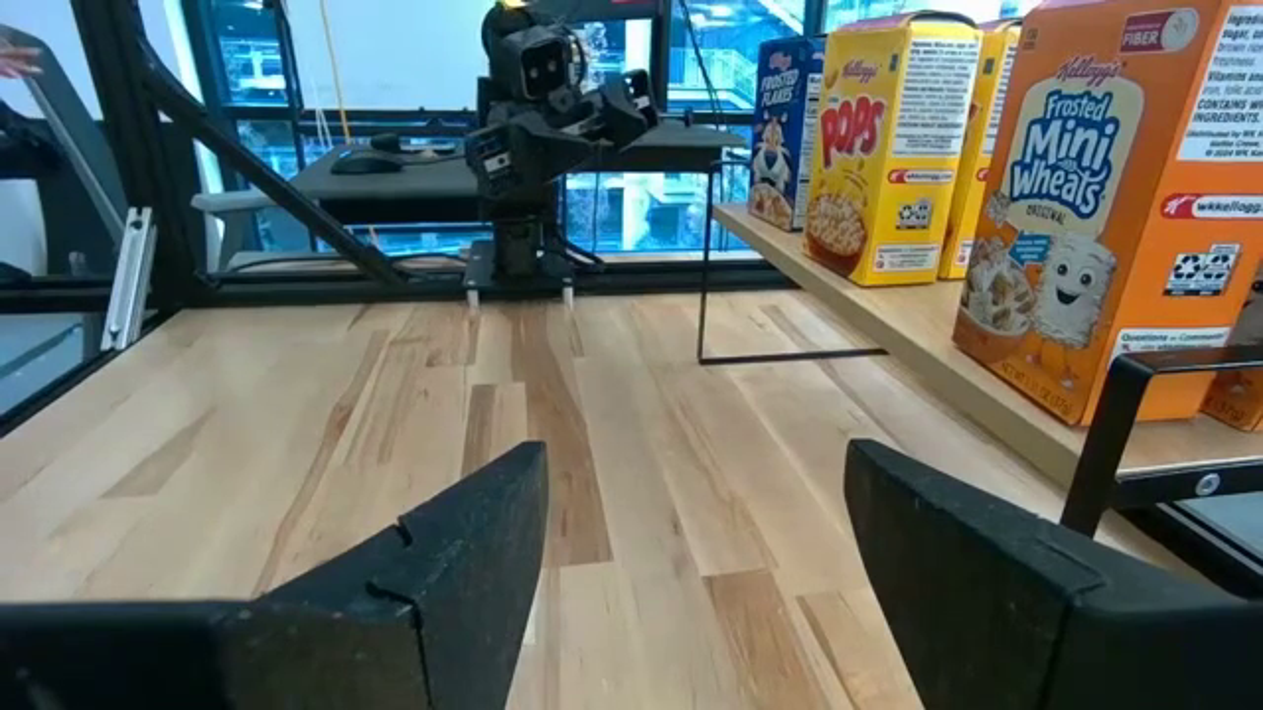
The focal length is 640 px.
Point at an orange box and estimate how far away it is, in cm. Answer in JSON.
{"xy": [1119, 229], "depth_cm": 17.9}
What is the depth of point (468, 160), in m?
0.528
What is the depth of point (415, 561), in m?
0.066
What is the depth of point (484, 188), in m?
0.539
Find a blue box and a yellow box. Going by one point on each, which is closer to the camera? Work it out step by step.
Blue box: at (792, 58), depth ≈ 42.8 cm
Yellow box: at (900, 60), depth ≈ 28.2 cm
Depths: 28.2 < 42.8
Closer: yellow box
